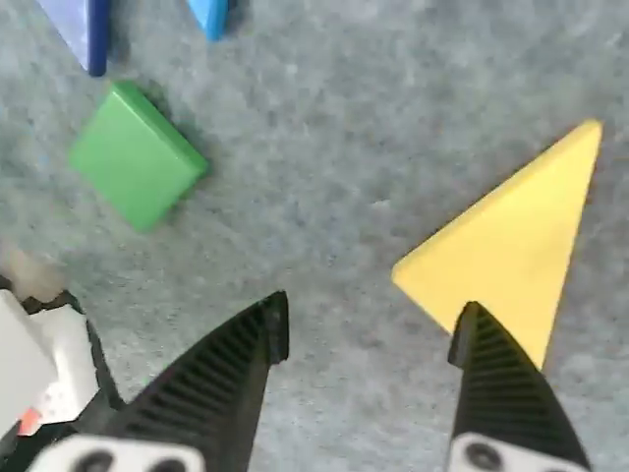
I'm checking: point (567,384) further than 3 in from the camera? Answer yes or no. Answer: Yes
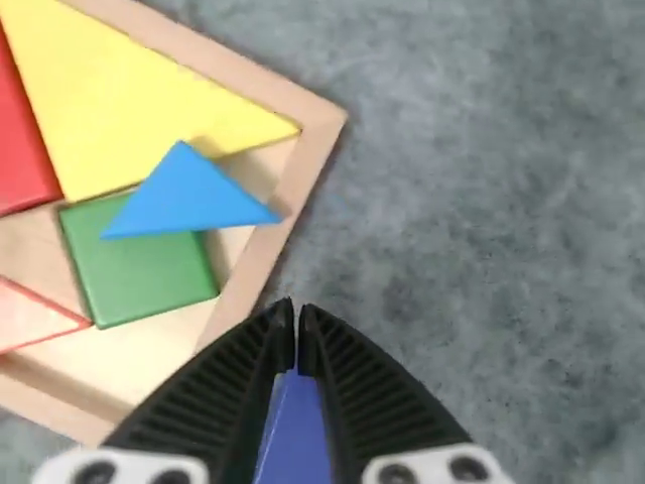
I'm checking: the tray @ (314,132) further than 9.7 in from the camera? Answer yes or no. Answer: No
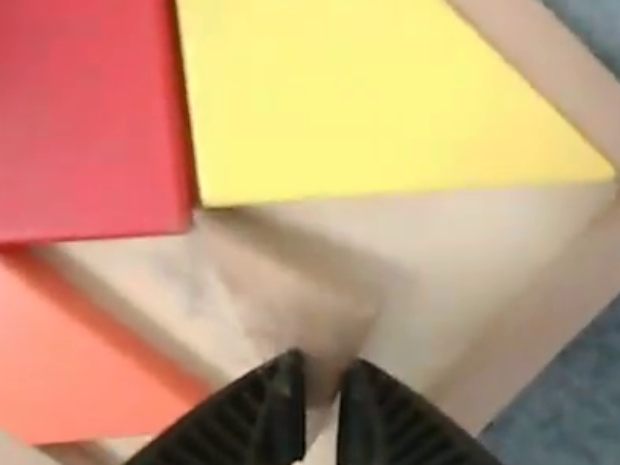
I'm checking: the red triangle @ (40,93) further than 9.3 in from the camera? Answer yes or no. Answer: No
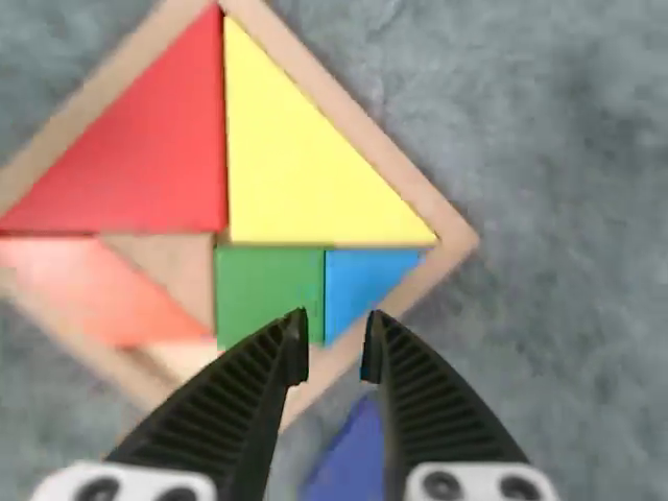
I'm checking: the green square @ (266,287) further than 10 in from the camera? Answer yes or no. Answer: No
